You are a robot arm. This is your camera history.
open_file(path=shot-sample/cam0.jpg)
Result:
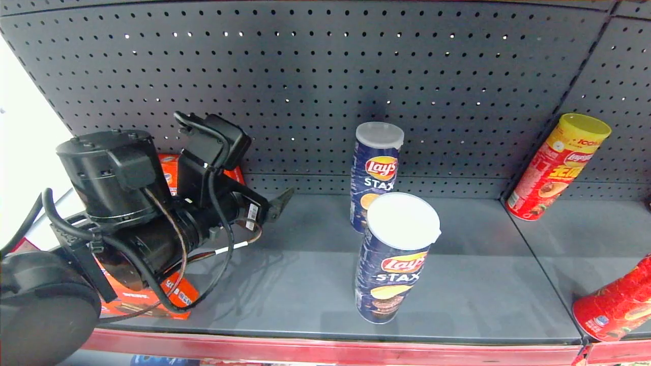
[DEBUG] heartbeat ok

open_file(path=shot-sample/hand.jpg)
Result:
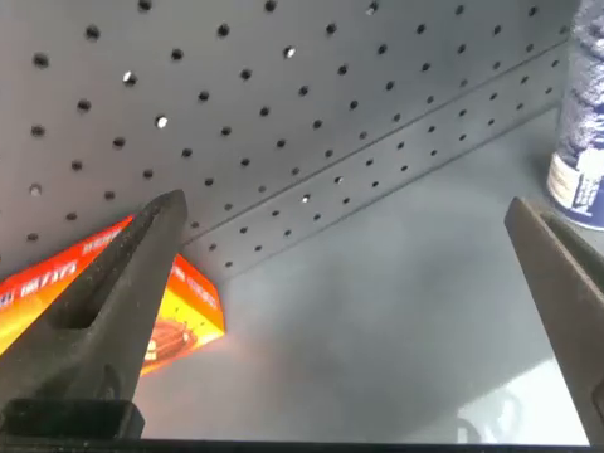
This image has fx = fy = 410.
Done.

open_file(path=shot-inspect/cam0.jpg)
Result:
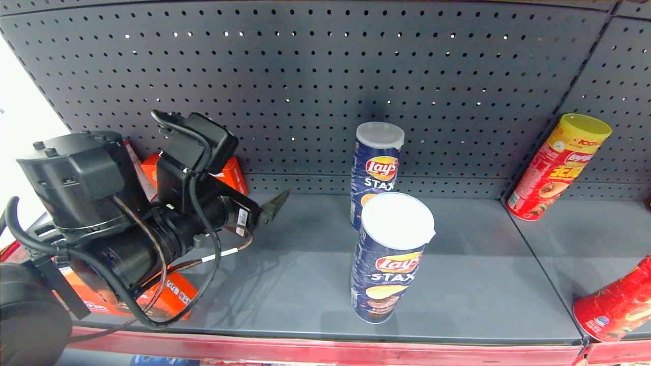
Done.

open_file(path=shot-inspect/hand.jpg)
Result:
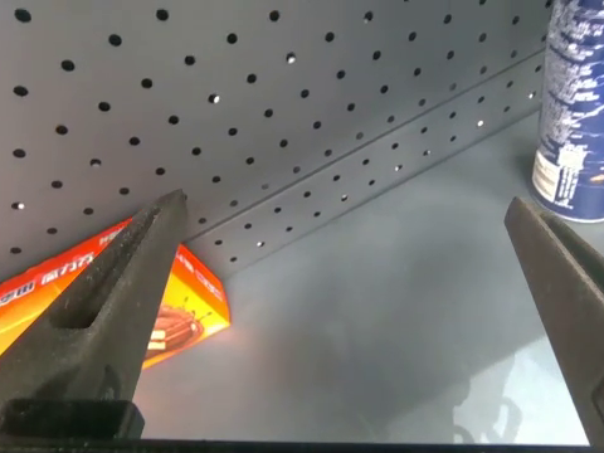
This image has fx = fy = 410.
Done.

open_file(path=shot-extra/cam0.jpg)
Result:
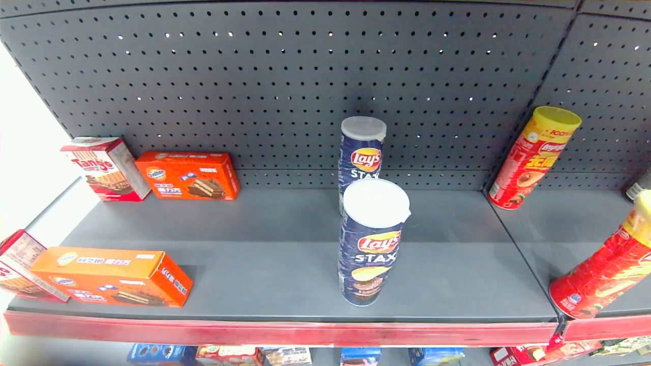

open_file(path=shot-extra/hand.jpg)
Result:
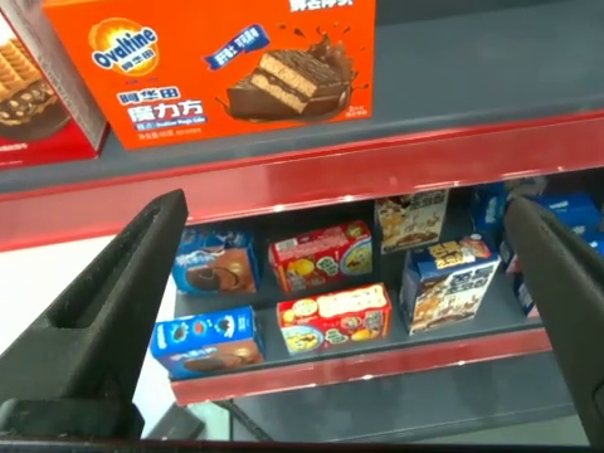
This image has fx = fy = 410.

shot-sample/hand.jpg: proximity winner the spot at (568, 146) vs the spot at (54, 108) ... The spot at (54, 108).
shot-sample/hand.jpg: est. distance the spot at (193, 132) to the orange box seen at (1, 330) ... 0.14 m.
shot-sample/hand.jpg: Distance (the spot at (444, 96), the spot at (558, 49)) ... 0.09 m.
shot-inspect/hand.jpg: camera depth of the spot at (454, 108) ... 0.30 m.
